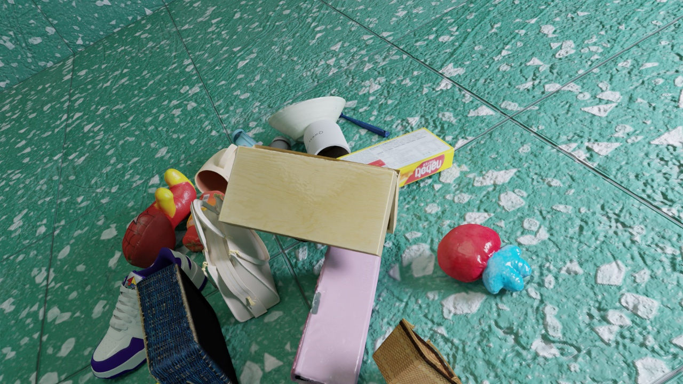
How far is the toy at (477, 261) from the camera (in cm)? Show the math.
Endpoints: (441, 240), (529, 275)
Actual span ≈ 13.7 cm
Span in the image = sqrt((529 - 441)^2 + (275 - 240)^2) = 95 px
Focal length ≈ 490 px
Depth = focal length * actual span / span in the image = 490 * 13.7 / 95 = 70.7 cm
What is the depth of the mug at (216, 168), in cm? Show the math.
Endpoints: (232, 144), (219, 191)
Actual span ≈ 10.8 cm
Span in the image = sqrt((232 - 219)^2 + (191 - 144)^2) = 49 px
Depth = focal length * actual span / span in the image = 490 * 10.8 / 49 = 108.0 cm
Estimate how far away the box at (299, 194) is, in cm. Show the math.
Endpoints: (228, 179), (396, 215)
Actual span ≈ 26.8 cm
Span in the image = sqrt((396 - 228)^2 + (215 - 179)^2) = 172 px
Depth = focal length * actual span / span in the image = 490 * 26.8 / 172 = 76.3 cm
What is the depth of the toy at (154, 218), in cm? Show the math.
Endpoints: (189, 180), (131, 264)
Actual span ≈ 20.9 cm
Span in the image = sqrt((189 - 131)^2 + (264 - 180)^2) = 102 px
Depth = focal length * actual span / span in the image = 490 * 20.9 / 102 = 100.4 cm
